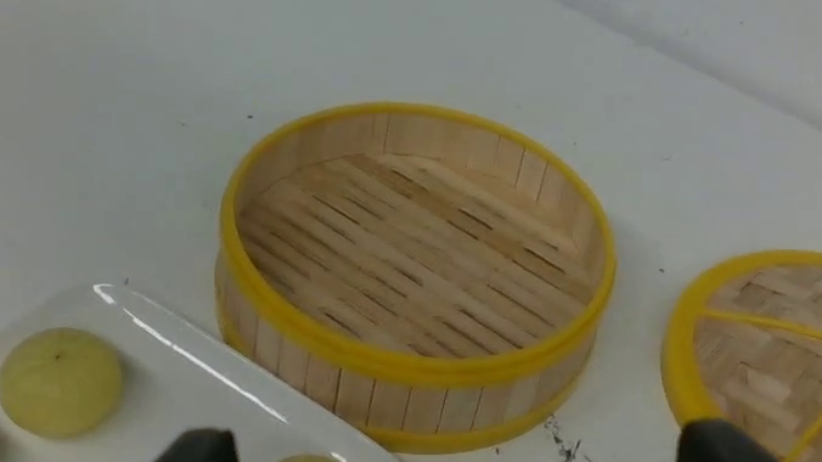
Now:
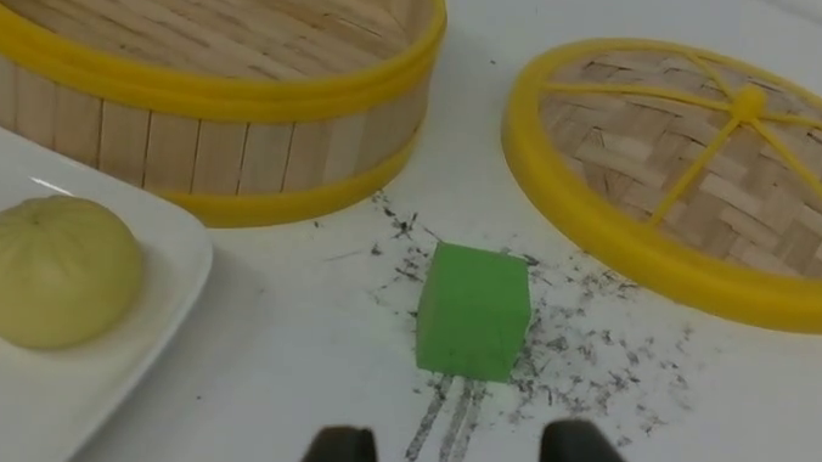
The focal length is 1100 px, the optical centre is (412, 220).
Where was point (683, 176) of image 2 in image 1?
[816, 421]
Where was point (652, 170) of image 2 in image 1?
[788, 413]
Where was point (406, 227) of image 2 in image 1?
[570, 455]
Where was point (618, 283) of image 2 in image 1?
out of view
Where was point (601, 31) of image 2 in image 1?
[767, 229]
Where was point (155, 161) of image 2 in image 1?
[377, 409]
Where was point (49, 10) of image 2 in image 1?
[302, 253]
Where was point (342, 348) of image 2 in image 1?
out of view
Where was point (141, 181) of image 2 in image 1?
[366, 421]
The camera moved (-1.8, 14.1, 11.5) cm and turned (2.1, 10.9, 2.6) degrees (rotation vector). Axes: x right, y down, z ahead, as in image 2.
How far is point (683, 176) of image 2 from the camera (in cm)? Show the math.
In image 1: (816, 421)
Lens distortion: small
Corrected for the turn = (816, 421) rotated by (-2.1, -10.9, -2.6) degrees = (602, 439)
Parallax in y = 439 − 176 = 263 px
Pixels from centre = 439 − 220 = 219 px
Depth = (focal length × move down − pixels from centre × move ahead) ÷ parallax = (1100 × 14.1 − 219 × 11.5) ÷ 263 = (15510 − 2518.5) ÷ 263 = 12991.5 ÷ 263 = 49.4 cm
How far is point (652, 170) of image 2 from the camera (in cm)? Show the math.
In image 1: (788, 413)
Lens distortion: small
Corrected for the turn = (788, 413) rotated by (-2.1, -10.9, -2.6) degrees = (577, 433)
Parallax in y = 433 − 170 = 263 px
Pixels from centre = 433 − 220 = 213 px
Depth = (focal length × move down − pixels from centre × move ahead) ÷ parallax = (1100 × 14.1 − 213 × 11.5) ÷ 263 = (15510 − 2449.5) ÷ 263 = 13060.5 ÷ 263 = 49.7 cm
